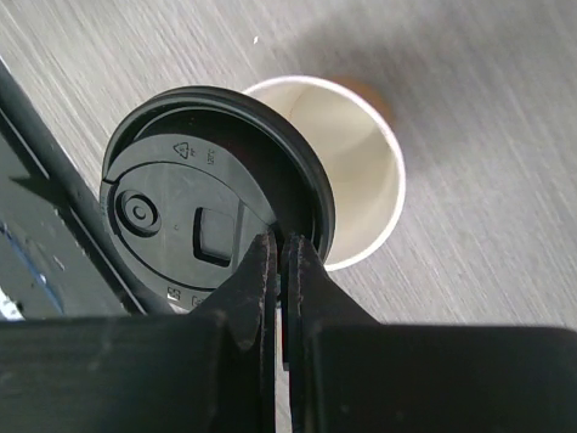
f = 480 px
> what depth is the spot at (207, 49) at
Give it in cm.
28.7 centimeters
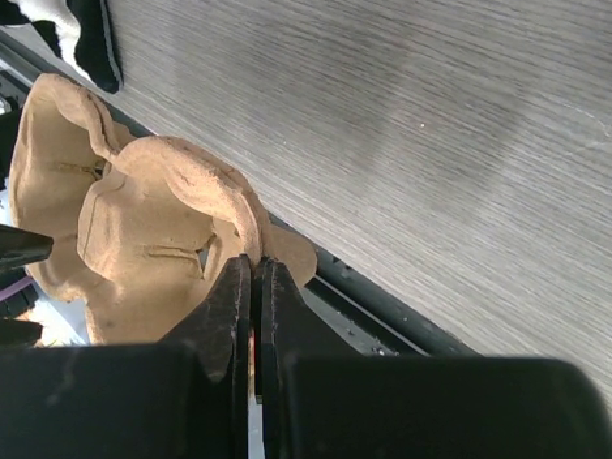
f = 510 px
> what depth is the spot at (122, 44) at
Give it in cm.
37.2 centimeters
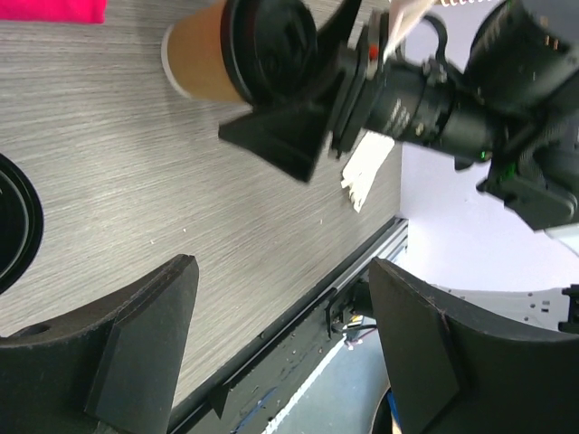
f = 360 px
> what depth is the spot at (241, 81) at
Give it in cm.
23.7 centimeters
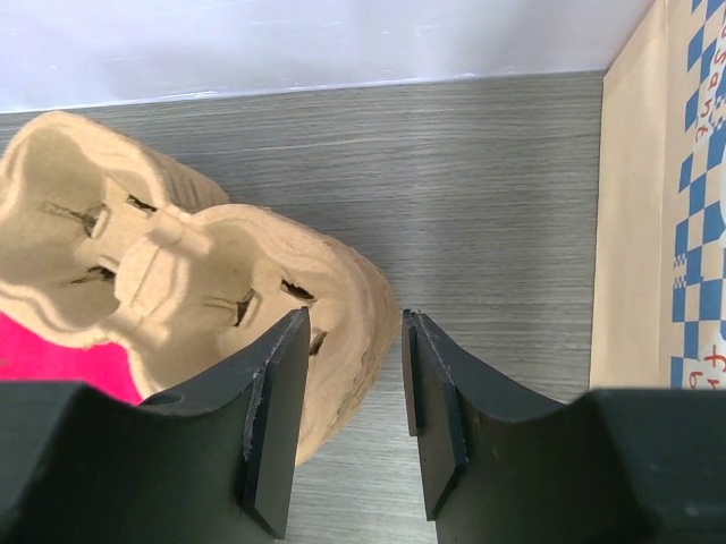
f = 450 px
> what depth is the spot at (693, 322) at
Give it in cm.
14.3 centimeters
